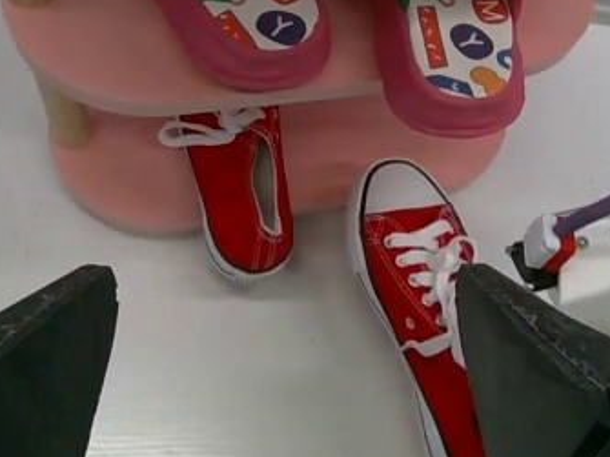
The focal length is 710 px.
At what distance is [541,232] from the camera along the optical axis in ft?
1.003

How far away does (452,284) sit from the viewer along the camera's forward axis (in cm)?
45.9

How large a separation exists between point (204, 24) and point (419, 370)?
0.819ft

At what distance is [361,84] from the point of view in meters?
0.424

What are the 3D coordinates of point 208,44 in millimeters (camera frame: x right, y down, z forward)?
(-53, -101, 386)

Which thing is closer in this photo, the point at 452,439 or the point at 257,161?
the point at 452,439

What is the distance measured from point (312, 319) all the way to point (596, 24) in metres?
0.456

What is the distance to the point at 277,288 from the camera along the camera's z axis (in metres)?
0.568

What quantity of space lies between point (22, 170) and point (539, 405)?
0.553 m

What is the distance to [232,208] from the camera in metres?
0.514

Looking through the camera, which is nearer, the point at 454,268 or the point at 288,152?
the point at 454,268

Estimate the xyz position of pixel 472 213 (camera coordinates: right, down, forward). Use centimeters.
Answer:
(14.7, -1.3, 62.2)

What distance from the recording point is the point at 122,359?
52.8 cm

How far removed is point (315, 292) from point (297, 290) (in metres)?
0.015

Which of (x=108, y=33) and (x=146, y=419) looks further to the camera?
(x=146, y=419)

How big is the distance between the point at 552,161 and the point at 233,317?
1.087 ft

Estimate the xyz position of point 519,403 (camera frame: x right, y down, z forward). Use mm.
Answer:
(32, 26, 106)

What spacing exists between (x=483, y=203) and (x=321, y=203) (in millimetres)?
153

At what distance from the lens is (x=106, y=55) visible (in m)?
0.405

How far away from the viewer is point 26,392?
0.105 metres

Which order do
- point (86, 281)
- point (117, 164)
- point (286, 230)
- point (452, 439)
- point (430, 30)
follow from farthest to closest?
point (117, 164) > point (286, 230) > point (452, 439) > point (430, 30) > point (86, 281)

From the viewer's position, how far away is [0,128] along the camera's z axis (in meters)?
0.591

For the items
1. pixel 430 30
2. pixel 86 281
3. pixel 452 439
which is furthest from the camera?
pixel 452 439
